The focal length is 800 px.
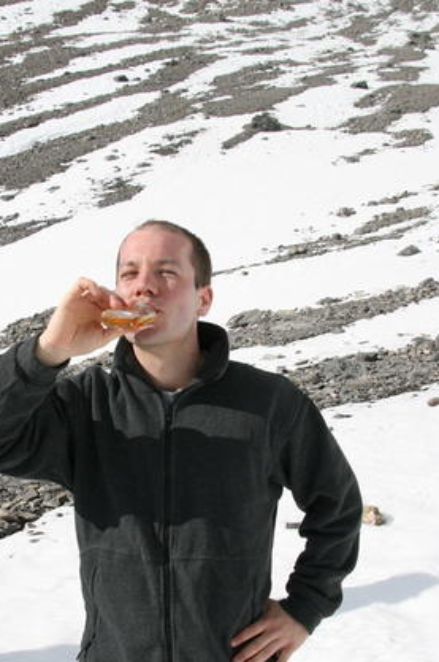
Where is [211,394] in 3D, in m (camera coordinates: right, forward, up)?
(-0.03, 2.49, -0.20)

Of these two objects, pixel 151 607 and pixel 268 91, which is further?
pixel 268 91

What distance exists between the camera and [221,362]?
2474 mm

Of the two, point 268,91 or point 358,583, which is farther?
point 268,91

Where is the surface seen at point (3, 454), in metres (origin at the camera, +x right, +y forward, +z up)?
(-0.66, 2.39, -0.38)

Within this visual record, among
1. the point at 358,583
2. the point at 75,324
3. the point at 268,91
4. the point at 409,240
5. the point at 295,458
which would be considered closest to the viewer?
the point at 75,324

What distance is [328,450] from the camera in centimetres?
261

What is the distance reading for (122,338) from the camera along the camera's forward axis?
8.61 ft

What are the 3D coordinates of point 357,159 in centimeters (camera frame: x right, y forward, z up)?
(507, 3005, 628)

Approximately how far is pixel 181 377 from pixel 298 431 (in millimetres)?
413

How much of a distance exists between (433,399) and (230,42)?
145 ft

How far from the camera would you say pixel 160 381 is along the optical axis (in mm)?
2528

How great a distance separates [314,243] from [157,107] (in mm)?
18598

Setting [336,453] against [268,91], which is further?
[268,91]

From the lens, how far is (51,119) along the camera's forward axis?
37.7 m

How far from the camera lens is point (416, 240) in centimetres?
1971

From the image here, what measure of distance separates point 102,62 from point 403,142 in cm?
2098

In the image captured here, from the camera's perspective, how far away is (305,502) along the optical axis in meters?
2.65

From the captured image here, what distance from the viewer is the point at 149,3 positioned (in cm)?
5820

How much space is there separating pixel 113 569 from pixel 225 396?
65 cm

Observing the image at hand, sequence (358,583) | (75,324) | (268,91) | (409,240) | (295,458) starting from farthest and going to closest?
(268,91)
(409,240)
(358,583)
(295,458)
(75,324)

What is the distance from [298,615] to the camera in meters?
2.60

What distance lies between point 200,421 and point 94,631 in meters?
0.79
